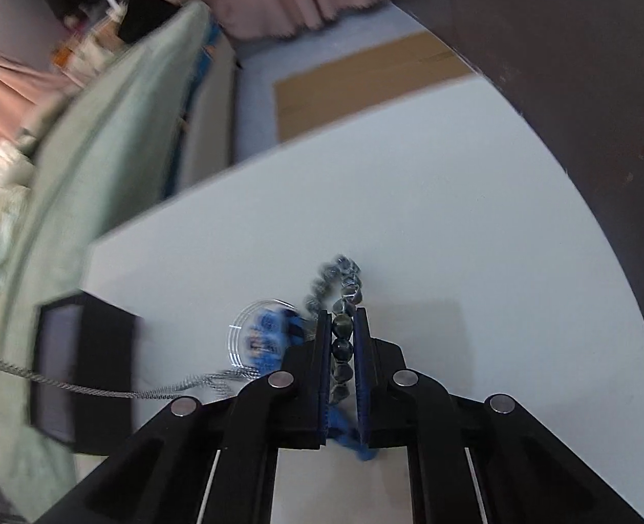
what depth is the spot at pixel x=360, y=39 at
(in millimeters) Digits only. 1093
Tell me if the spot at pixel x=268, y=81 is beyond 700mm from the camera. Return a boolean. True
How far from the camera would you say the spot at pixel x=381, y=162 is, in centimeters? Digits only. 20.1
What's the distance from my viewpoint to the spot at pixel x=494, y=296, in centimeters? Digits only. 14.1
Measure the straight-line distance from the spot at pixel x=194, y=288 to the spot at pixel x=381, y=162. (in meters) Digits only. 0.160
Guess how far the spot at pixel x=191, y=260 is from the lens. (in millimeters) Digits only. 230
